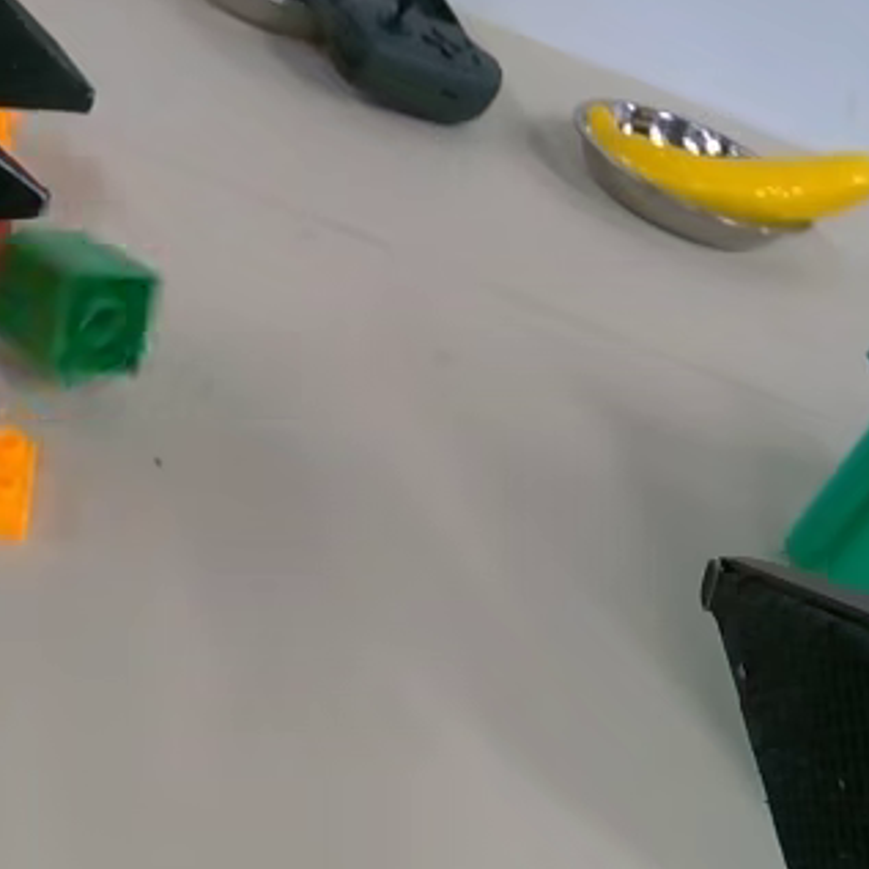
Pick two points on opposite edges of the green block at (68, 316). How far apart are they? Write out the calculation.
Actual span ≈ 4.3 cm
Opposite edges: (54, 373), (88, 237)
Apparent span = √((88 − 54)² + (373 − 237)²) = 140 px
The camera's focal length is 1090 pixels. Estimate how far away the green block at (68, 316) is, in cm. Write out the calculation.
Depth = focal length × actual span / apparent span = 1090 × 4.3 / 140 = 33.5 cm
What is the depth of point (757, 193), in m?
0.562
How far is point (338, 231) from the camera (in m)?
0.467
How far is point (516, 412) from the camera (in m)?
0.404
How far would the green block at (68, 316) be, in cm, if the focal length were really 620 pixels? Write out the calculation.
Depth = focal length × actual span / apparent span = 620 × 4.3 / 140 = 19.0 cm
